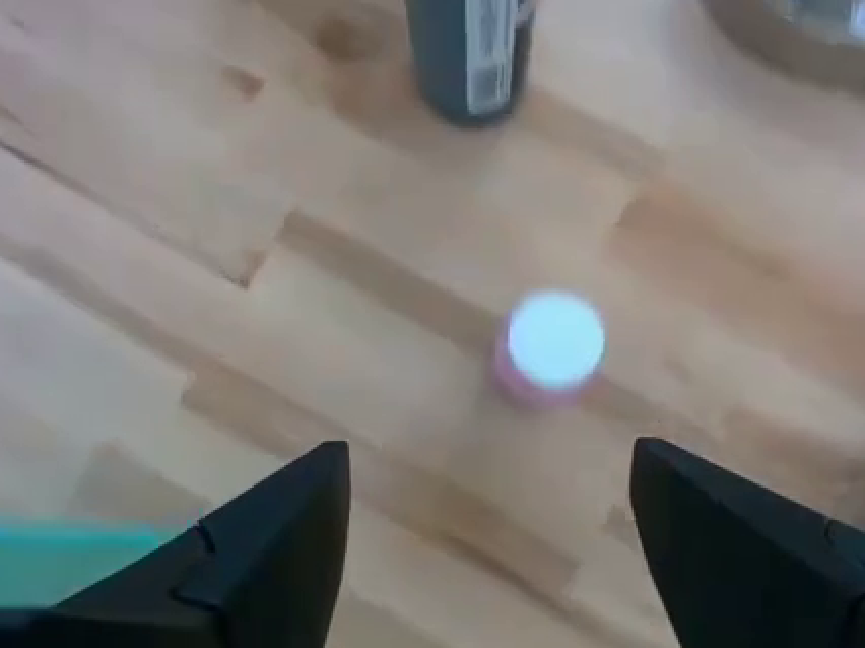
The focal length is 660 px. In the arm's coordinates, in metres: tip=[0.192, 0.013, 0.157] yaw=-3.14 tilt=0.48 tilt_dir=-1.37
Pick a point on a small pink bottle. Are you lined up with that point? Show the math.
Small pink bottle: pixel (553, 334)
Spot straight below the gripper: (508, 452)
Offset right in the picture ~ 0.012 m
Offset up in the picture ~ 0.034 m
Picture right, in the arm's axes = (cos(yaw), sin(yaw)) = (cos(-3.14), sin(-3.14)) = (-1.000, -0.002)
Picture up, in the arm's axes = (-sin(yaw), cos(yaw)) = (0.002, -1.000)
Move = offset right * picture right + offset up * picture up = 0.012 * (-1.000, -0.002) + 0.034 * (0.002, -1.000) = (-0.012, -0.034) m
Target = tip + move = (0.192, 0.013) + (-0.012, -0.034) = (0.180, -0.021) m
Length of the move = sqrt((-0.012)**2 + (-0.034)**2) = 0.036 m
Lined up (within 0.02 m)? 0.036 >= 0.02, so no
